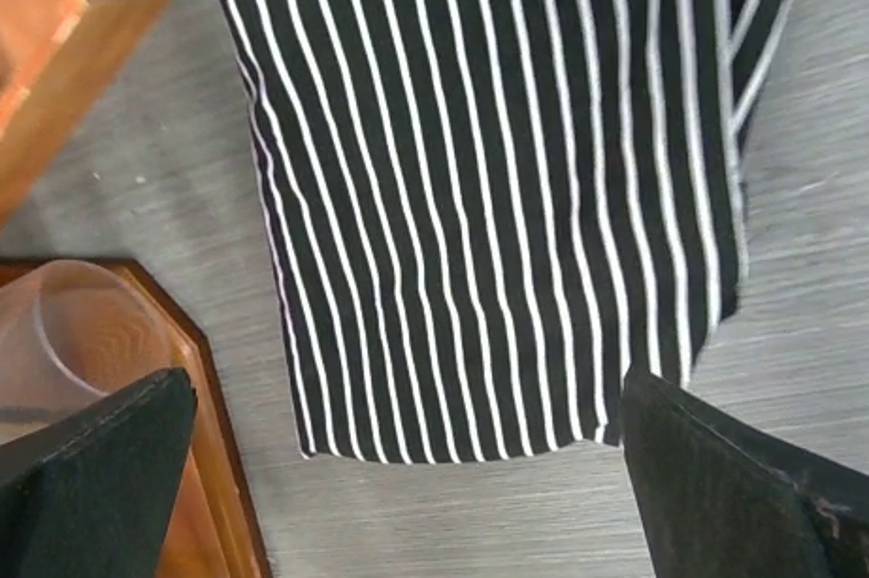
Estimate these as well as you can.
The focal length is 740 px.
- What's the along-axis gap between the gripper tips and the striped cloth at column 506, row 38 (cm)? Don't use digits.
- Twelve centimetres.
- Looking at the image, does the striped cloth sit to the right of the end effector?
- Yes.
